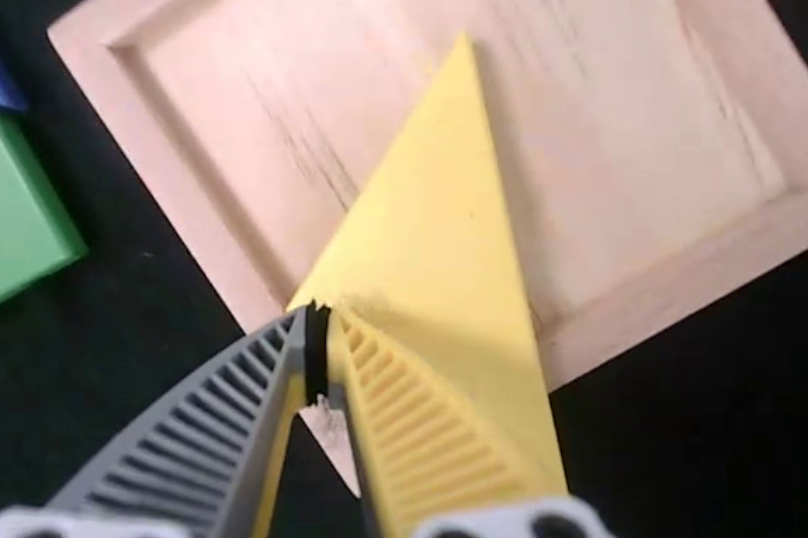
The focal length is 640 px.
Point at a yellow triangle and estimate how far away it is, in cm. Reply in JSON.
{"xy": [418, 259], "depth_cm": 12.7}
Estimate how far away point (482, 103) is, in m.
0.127
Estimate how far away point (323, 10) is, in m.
0.131
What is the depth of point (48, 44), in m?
0.138
